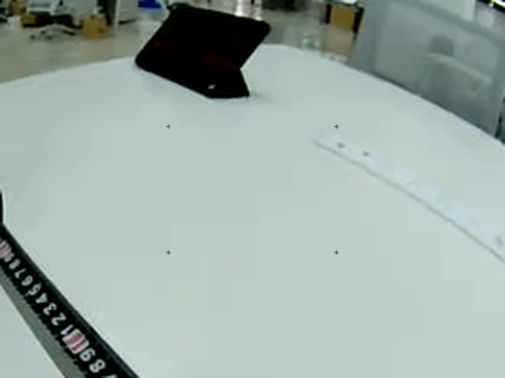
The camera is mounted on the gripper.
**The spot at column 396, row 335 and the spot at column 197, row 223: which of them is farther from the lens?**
The spot at column 197, row 223.

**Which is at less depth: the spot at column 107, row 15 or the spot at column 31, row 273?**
The spot at column 31, row 273.

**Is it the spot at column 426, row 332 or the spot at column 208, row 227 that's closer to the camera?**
The spot at column 426, row 332.

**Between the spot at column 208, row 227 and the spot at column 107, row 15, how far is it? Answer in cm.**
473.1 centimetres.

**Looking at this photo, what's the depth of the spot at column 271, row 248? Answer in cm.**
30.1 centimetres.

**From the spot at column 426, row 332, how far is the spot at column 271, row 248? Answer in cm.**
13.6 centimetres.

